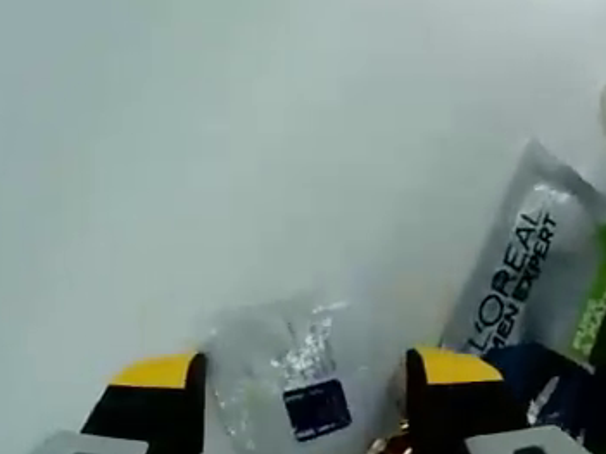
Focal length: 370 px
### Roughly how far is the white table at column 223, row 33 from the surface at column 399, row 354 in the actual scene? Roughly is fine.
around 6 inches

### Roughly how far is the dark label at column 320, row 411 from the surface at column 582, row 344 in the actual scene? Roughly is fine.
around 5 inches

### Roughly how far is the surface at column 221, row 14 from the surface at column 61, row 315 in the actual scene? Roughly is fine.
around 6 inches

### Roughly how far is the surface at column 25, row 351 from the surface at column 26, row 151 in the actual scene? Roughly is fine.
around 4 inches

